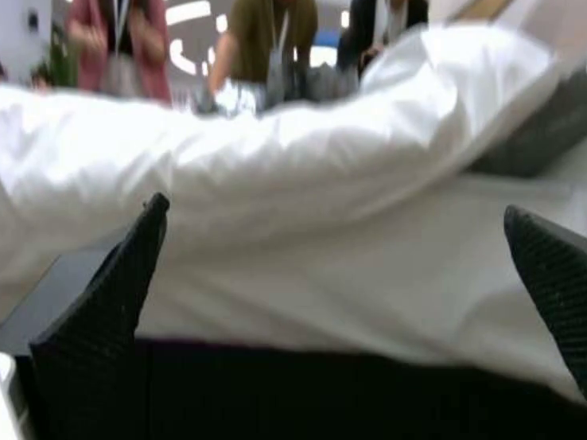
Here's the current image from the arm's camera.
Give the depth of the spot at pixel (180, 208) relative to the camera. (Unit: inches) 18 in
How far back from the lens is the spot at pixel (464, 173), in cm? 53 cm
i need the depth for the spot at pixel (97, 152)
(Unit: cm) 45 cm
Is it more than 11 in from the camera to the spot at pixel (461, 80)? Yep
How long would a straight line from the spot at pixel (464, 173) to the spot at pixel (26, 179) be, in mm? 542 mm
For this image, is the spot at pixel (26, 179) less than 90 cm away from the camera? Yep
